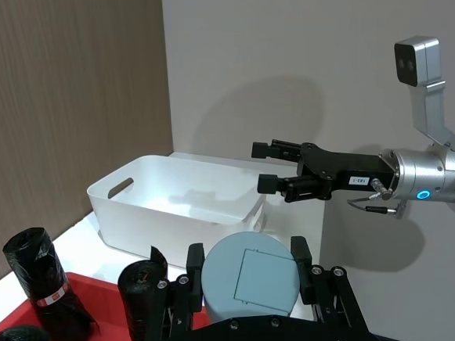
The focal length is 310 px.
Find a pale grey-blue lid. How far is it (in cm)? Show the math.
Position in the image: (250, 277)
Endpoints: (202, 279), (297, 270)
Span in the image = √((297 - 202)² + (279 - 270)²) = 95 px
Actual span ≈ 4.9 cm
Depth = focal length × actual span / span in the image = 310 × 4.9 / 95 = 16.0 cm
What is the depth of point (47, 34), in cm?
53.1
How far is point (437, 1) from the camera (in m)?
0.668
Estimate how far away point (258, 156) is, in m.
0.370
